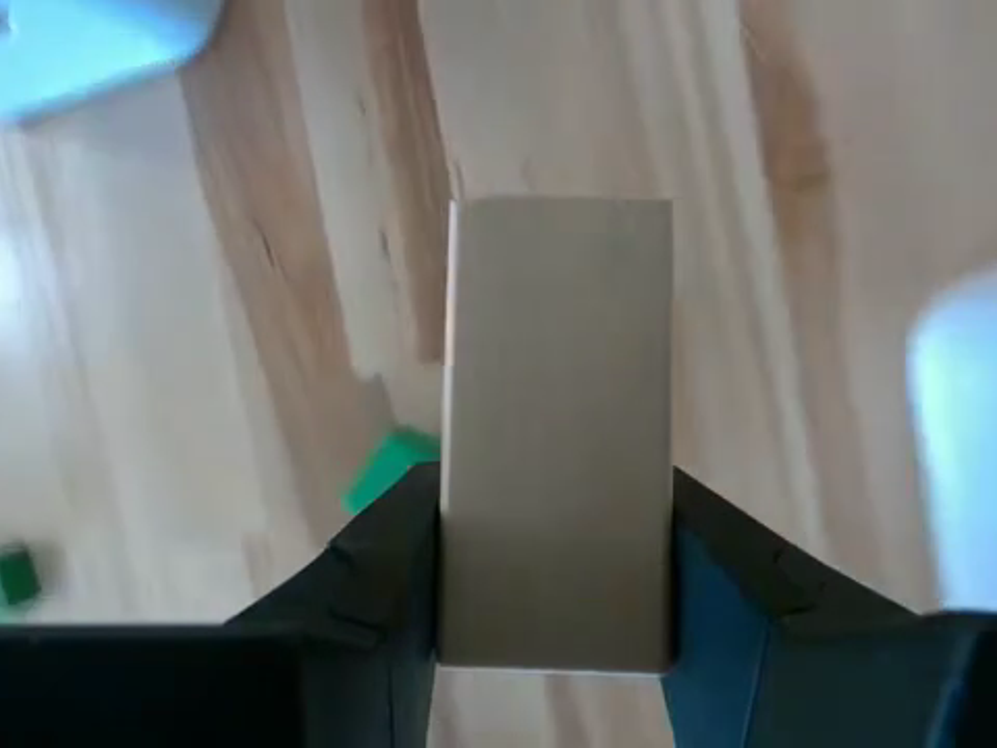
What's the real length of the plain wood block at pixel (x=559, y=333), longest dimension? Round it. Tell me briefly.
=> 6cm end to end.
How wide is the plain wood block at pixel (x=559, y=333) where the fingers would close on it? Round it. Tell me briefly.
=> Probably around 3cm.
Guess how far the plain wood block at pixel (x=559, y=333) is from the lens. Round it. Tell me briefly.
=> It's roughly 9cm from the lens.
